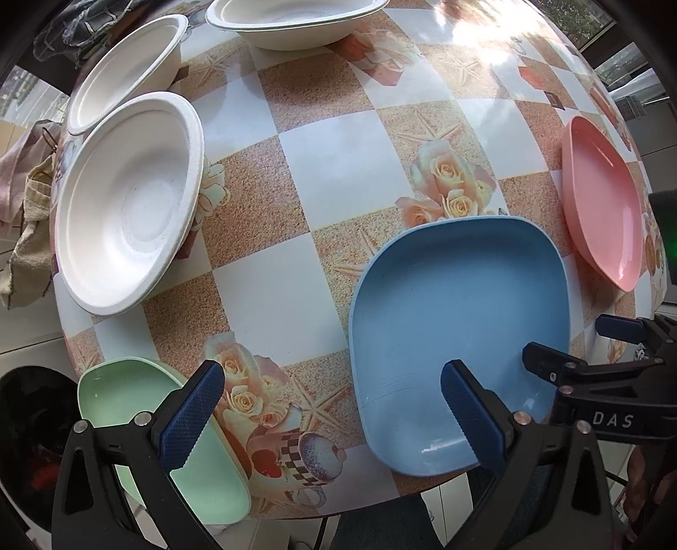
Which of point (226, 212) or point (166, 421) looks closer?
point (166, 421)

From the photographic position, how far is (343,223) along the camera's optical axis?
8.42 inches

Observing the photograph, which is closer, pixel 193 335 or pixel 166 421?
pixel 166 421

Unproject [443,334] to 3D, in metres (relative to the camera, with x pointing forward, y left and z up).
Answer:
(0.204, -0.093, -0.039)

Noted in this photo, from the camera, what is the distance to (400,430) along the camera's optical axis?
0.20m

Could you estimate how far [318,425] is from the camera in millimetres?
221

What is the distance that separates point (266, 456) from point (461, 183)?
333 millimetres

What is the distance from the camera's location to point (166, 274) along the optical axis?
0.716 feet

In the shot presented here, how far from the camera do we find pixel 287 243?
21.5 cm

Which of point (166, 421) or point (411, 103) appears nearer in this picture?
point (166, 421)

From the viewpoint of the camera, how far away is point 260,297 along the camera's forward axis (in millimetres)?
218

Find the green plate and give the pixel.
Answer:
(140, 406)

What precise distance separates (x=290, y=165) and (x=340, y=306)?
5.18 inches

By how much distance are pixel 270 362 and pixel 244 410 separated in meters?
0.06

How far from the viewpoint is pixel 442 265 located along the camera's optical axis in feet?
0.66

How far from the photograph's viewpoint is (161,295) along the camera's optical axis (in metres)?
0.22

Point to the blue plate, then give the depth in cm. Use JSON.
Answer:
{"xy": [461, 322], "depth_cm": 20.5}

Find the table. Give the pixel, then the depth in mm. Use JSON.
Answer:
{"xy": [339, 169], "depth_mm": 212}

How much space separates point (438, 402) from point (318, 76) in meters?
0.34

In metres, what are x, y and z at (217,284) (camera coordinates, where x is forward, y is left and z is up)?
(0.218, 0.104, 0.003)
